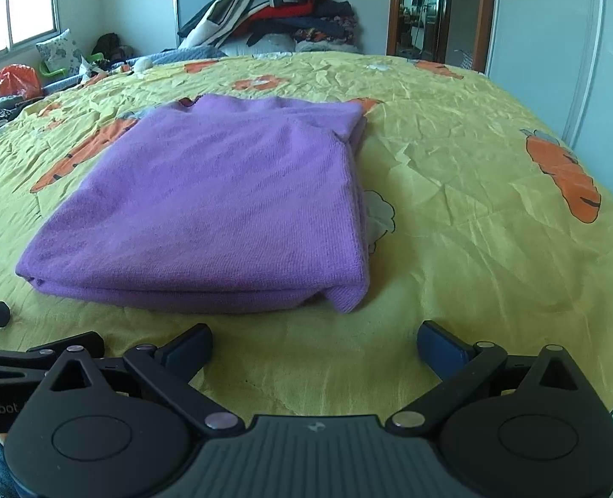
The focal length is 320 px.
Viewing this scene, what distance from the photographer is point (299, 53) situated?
2.334 feet

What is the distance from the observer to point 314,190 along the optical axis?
0.175m

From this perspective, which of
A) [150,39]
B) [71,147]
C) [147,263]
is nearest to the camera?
[147,263]

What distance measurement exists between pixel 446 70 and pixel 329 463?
805 mm

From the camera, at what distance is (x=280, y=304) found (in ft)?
0.484

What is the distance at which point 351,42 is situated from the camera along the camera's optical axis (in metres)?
1.855

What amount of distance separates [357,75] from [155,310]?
1.728ft

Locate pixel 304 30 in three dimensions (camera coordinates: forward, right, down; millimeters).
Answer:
(1731, -25, -1430)

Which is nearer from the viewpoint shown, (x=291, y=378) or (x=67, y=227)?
(x=291, y=378)

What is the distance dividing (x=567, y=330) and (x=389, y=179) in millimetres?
172

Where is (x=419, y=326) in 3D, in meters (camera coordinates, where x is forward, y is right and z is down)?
(0.146, 0.055, 0.038)

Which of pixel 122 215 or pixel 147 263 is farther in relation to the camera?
pixel 122 215

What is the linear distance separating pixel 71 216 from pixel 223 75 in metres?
0.510

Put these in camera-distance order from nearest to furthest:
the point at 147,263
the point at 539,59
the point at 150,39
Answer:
the point at 147,263 → the point at 539,59 → the point at 150,39

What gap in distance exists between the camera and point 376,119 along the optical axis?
13.62 inches

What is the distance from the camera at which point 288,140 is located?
227mm

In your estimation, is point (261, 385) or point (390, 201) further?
point (390, 201)

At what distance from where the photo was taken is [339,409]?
118mm

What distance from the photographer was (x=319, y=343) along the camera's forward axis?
14.2 centimetres

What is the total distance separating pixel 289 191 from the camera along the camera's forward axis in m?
0.182

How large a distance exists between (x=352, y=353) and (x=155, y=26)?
318.9 cm

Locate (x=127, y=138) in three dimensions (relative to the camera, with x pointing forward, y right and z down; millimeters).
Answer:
(255, -171, -105)

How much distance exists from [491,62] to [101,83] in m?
1.522
